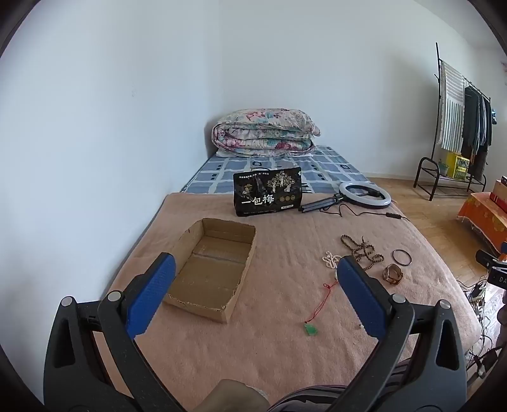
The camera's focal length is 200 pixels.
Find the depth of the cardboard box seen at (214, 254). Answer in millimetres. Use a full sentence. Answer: Measured from the camera, the cardboard box seen at (214, 254) is 488 mm away.
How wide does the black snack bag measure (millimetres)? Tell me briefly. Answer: The width of the black snack bag is 146 mm.
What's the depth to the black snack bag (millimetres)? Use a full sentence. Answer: From the viewpoint of this photo, the black snack bag is 649 mm away.
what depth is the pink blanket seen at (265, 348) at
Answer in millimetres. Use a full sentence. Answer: The estimated depth of the pink blanket from the camera is 272 mm.
